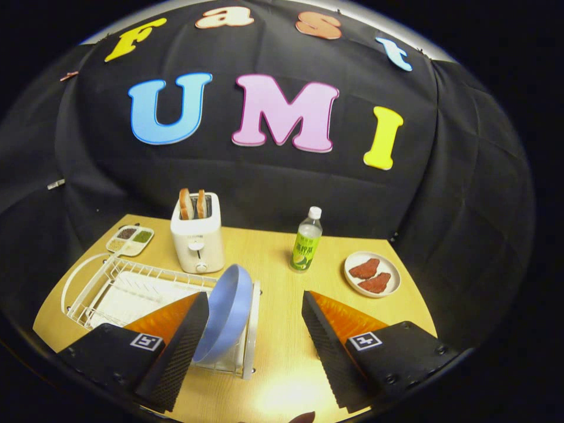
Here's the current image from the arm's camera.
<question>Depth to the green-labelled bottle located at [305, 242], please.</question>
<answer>It's 45.7 cm away.</answer>
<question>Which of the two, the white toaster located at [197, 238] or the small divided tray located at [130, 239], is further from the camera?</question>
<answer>The small divided tray, I'd say.</answer>
